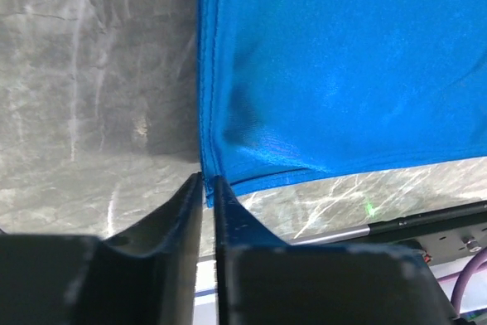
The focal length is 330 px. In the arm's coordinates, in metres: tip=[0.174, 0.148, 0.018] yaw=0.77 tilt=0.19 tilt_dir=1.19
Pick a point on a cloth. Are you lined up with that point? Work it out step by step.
Cloth: pixel (342, 50)
Spot straight below the gripper: (205, 168)
Offset right in the image ~ 0.056 m
Offset up in the image ~ 0.055 m
Image right, in the arm's axes = (cos(yaw), sin(yaw)) = (cos(0.77), sin(0.77)) = (0.718, 0.696)
Image up, in the arm's axes = (-sin(yaw), cos(yaw)) = (-0.696, 0.718)
Move = offset right * image right + offset up * image up = 0.056 * (0.718, 0.696) + 0.055 * (-0.696, 0.718) = (0.002, 0.078) m
New position = tip + move = (0.174, 0.148) + (0.002, 0.078) = (0.176, 0.226) m
Length of the move = sqrt(0.002**2 + 0.078**2) = 0.078 m
Lined up (within 0.02 m)? 0.078 >= 0.02, so no
